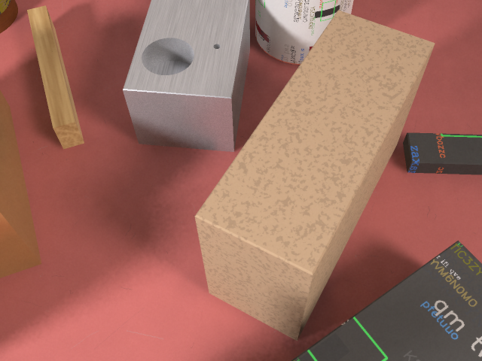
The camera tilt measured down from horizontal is 57°.
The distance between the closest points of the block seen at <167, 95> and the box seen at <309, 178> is 3.9 cm.
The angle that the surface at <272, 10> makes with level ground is 90°.
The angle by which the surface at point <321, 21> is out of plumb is 0°.
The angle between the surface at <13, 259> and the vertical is 0°.
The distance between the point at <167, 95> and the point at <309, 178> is 12.7 cm.
